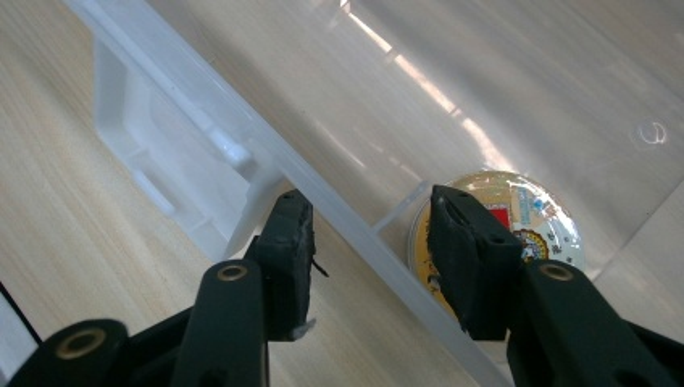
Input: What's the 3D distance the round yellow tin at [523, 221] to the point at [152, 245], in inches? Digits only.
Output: 6.6
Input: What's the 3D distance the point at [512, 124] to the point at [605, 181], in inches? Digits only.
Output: 2.1
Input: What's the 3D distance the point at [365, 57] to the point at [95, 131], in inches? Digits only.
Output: 5.6
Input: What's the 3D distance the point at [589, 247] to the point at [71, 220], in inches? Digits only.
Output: 9.9
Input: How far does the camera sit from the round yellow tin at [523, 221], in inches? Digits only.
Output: 5.7
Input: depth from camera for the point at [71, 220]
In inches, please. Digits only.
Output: 6.7
